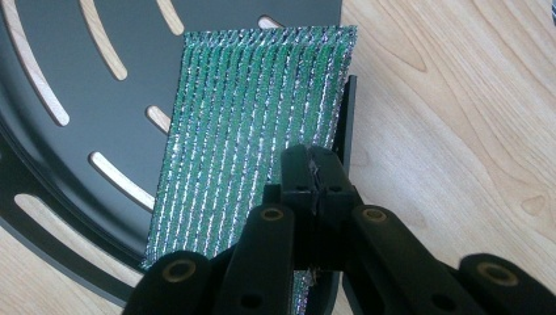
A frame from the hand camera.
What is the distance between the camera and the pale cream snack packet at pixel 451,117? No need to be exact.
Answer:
I don't see any pale cream snack packet in this image.
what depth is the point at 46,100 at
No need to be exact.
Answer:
16 cm
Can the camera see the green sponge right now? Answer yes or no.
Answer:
yes
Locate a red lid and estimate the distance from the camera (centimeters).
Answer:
I don't see a red lid.
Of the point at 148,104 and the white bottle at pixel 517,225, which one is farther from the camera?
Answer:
The camera can't see the white bottle from here.
